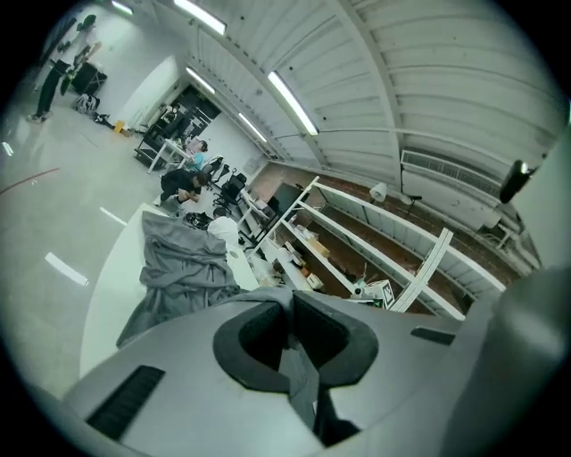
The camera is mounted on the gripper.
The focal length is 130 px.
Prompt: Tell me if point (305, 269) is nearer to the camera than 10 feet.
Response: Yes.

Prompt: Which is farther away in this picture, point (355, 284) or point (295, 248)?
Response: point (295, 248)

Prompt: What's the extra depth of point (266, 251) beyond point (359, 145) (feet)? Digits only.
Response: 3.4

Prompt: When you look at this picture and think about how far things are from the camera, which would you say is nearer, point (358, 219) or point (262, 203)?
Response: point (358, 219)

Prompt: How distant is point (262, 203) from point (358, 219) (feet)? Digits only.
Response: 8.2

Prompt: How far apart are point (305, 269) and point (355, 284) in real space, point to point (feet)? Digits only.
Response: 2.8

